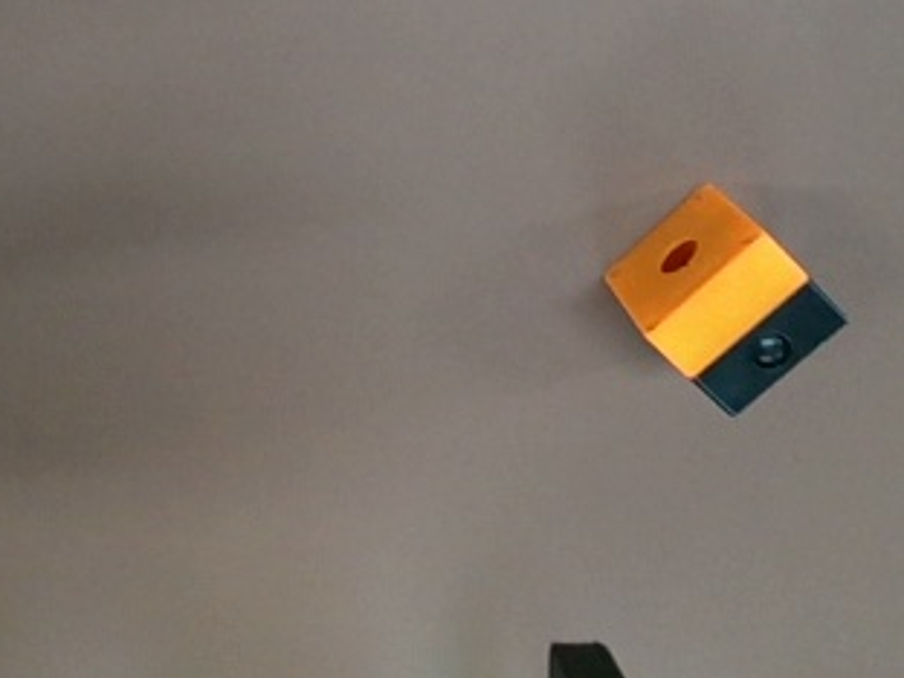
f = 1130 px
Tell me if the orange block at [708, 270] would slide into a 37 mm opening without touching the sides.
No

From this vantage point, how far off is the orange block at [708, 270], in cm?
51.3

